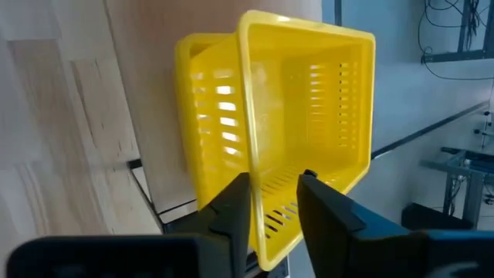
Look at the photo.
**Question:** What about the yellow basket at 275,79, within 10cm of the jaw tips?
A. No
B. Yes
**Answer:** A

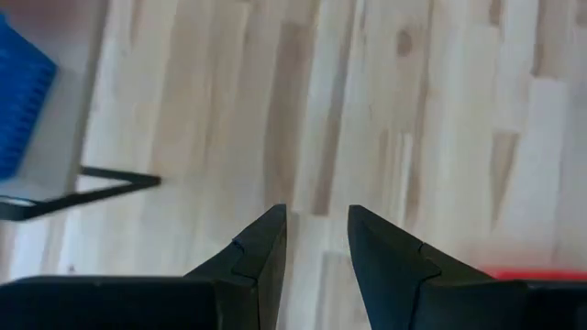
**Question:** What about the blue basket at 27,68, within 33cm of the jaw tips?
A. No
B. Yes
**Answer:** B

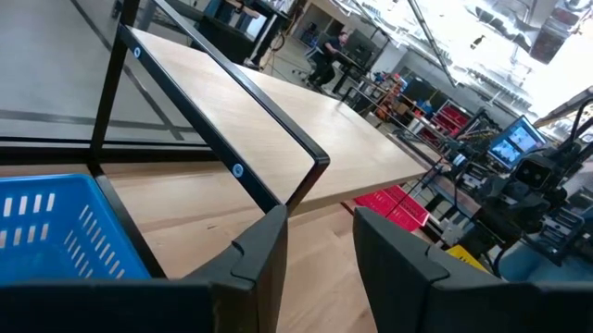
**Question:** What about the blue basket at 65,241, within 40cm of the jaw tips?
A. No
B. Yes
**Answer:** B

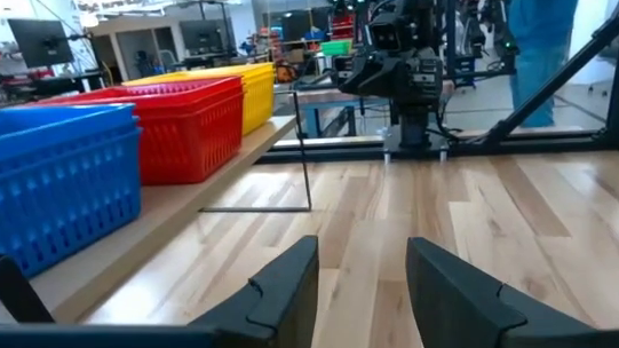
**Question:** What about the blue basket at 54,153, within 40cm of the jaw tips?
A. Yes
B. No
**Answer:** A

